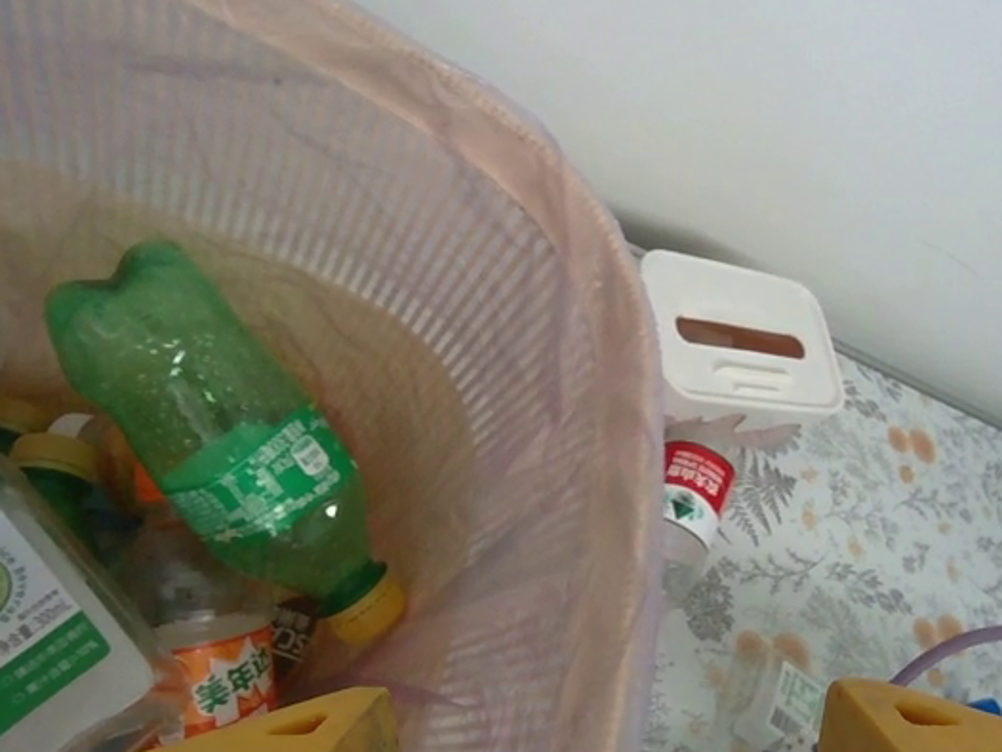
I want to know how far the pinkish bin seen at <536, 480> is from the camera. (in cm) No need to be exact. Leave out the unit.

23

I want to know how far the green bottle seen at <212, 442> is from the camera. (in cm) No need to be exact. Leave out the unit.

25

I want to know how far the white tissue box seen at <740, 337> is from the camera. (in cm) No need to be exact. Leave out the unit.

58

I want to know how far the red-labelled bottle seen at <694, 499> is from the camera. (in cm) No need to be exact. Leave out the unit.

52

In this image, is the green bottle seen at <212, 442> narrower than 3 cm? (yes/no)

No.

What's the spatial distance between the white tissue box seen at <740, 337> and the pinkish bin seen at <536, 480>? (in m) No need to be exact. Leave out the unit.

0.38

